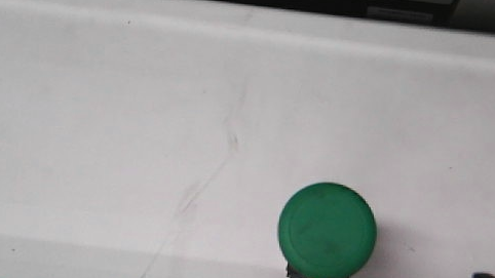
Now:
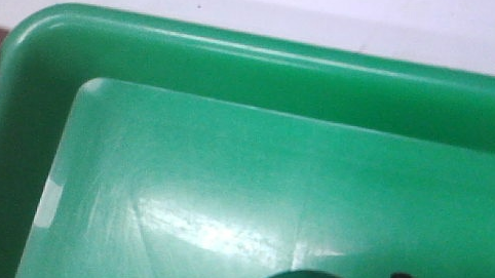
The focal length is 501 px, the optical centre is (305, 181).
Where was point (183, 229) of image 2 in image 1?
out of view
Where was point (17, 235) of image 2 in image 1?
out of view
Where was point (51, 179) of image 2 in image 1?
out of view
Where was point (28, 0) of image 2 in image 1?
out of view
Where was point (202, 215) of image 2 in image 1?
out of view
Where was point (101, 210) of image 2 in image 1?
out of view
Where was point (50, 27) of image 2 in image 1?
out of view
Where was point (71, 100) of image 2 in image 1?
out of view
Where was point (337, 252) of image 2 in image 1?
out of view
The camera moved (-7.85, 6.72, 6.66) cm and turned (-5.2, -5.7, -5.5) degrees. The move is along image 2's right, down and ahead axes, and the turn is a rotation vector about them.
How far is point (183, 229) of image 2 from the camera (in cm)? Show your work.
In image 1: out of view, so can't triangulate
Depth by eye ≈ 18.6 cm
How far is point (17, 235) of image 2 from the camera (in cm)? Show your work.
In image 1: out of view, so can't triangulate
Depth by eye ≈ 18.9 cm
